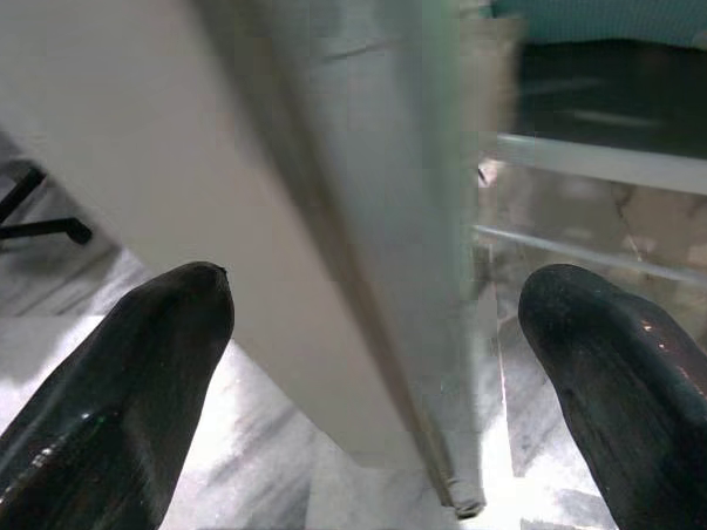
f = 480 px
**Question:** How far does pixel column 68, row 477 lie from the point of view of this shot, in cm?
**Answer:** 5.5

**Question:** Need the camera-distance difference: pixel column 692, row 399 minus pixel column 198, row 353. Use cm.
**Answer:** -2.8

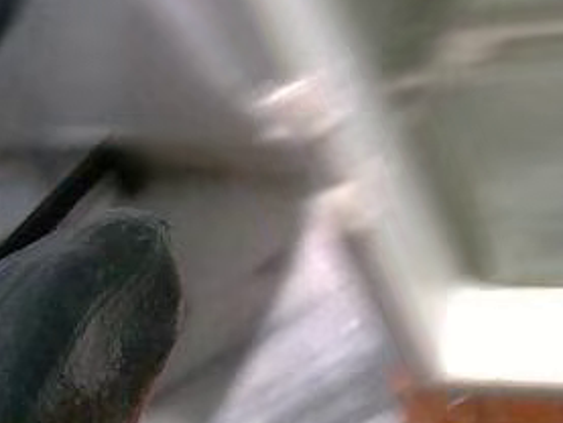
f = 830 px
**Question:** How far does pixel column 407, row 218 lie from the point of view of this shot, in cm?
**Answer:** 55.5

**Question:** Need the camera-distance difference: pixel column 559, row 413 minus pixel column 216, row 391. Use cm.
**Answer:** -35.5

